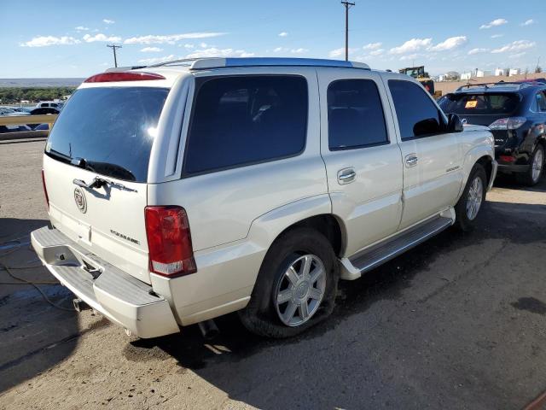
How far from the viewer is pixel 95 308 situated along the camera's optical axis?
2.66 meters

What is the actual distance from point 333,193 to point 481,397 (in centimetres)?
161

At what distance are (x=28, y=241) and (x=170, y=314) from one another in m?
3.89

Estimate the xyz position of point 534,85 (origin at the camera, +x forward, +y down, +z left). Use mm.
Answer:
(8102, -2279, -5008)

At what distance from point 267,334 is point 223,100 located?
167 centimetres

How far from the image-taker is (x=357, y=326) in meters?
3.34

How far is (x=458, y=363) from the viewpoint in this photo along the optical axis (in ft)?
9.44

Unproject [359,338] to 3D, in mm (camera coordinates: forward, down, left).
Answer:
(3174, 1002, -650)

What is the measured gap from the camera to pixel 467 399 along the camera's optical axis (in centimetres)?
255

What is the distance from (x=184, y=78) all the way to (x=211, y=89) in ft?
0.57

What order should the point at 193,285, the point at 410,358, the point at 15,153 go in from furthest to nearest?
1. the point at 15,153
2. the point at 410,358
3. the point at 193,285

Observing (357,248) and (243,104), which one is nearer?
(243,104)

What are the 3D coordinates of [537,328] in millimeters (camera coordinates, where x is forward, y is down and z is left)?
(3289, 959, -2053)

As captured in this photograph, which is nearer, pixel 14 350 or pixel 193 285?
pixel 193 285

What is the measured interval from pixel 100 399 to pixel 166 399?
41cm

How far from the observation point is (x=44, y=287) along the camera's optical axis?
413 cm

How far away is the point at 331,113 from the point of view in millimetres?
3281

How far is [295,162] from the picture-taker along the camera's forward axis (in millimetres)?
2924

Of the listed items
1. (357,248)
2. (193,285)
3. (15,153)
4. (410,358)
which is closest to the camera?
(193,285)

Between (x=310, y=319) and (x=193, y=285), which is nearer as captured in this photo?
(x=193, y=285)

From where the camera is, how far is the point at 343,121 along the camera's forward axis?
11.1ft

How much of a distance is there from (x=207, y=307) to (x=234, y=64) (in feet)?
5.13

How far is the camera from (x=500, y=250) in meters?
4.85
